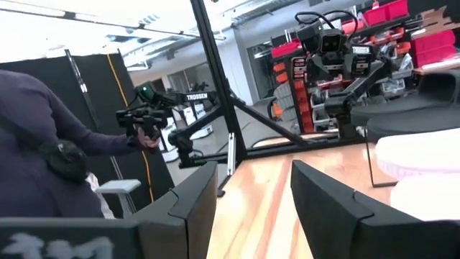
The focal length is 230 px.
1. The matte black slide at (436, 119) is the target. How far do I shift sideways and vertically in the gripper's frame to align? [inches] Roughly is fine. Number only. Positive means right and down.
[9, 1]
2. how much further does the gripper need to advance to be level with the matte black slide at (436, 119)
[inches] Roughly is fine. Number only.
6
